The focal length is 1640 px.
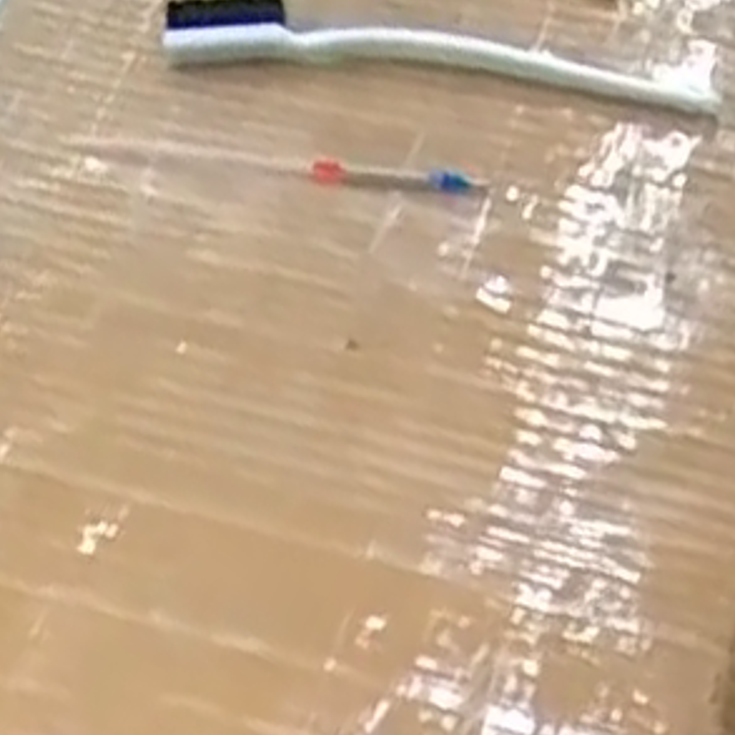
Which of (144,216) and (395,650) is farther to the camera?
(144,216)

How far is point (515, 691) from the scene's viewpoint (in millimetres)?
398

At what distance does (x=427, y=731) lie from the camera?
0.392 meters

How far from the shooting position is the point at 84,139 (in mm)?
490

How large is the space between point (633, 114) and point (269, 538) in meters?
0.174

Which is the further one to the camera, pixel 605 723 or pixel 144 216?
pixel 144 216

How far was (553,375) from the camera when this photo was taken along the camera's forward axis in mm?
446

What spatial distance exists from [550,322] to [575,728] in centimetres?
11.5

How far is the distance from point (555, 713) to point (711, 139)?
179 mm

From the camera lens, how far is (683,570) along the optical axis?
413 millimetres

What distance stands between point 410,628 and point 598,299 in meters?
0.111

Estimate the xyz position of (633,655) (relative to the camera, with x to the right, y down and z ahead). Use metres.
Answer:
(0.063, 0.069, 0.401)

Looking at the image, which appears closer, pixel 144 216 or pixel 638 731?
pixel 638 731

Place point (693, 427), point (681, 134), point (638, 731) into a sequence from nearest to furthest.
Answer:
1. point (638, 731)
2. point (693, 427)
3. point (681, 134)

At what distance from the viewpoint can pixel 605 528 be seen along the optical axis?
421mm

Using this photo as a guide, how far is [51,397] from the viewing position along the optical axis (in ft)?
1.450

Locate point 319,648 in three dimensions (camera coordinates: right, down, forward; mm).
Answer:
(-12, 68, 403)

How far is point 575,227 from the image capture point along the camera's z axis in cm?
46.9

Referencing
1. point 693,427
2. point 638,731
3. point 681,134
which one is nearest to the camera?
point 638,731

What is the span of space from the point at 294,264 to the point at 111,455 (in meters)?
0.078

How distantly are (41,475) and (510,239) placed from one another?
0.482 feet

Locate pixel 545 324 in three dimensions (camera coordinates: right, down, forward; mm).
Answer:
(49, -12, 454)

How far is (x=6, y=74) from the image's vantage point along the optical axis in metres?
0.509
